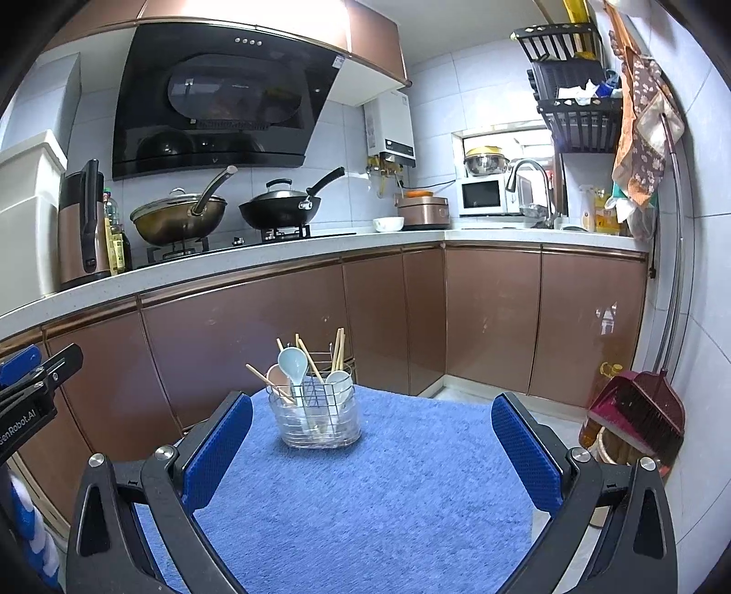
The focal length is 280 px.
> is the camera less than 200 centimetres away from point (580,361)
yep
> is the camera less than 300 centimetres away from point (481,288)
yep
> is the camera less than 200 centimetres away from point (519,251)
yep
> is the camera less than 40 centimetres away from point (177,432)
nope
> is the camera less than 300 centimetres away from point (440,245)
yep
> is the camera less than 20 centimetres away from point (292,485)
nope
